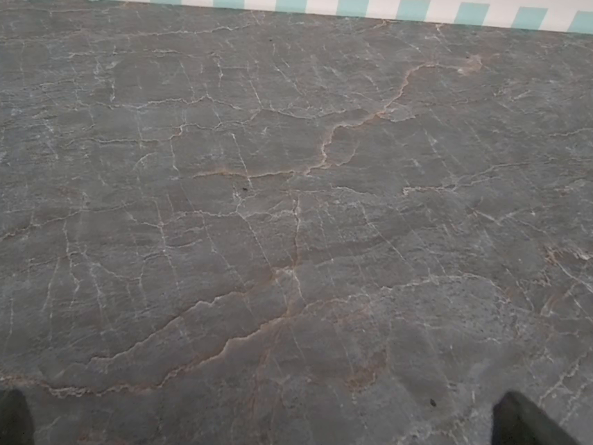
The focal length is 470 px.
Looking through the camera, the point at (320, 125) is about 30.7 cm away.
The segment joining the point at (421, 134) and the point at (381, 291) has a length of 12.4 cm.
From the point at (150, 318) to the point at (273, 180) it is 10.2 cm.
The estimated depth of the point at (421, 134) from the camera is 31.7 cm.
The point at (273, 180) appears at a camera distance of 27.1 cm.
